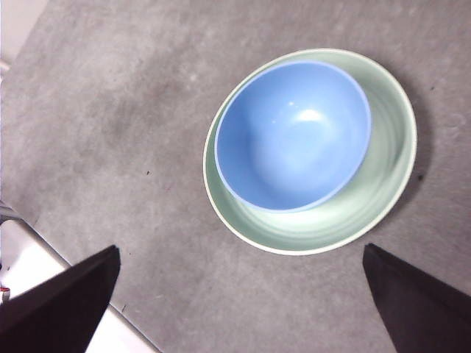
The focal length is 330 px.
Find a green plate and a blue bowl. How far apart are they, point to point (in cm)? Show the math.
Green plate: pixel (322, 228), depth: about 29.7 cm
Blue bowl: pixel (293, 132), depth: about 33.9 cm
Offset in the image plane: about 9.4 cm
Depth offset = 33.9 - 29.7 = 4.2 cm
Distance = sqrt(offset in the image plane^2 + depth offset^2) = sqrt(9.4^2 + 4.2^2) = 10.3 cm
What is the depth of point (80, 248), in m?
0.436
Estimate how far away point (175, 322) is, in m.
0.341
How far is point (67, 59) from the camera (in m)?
0.589
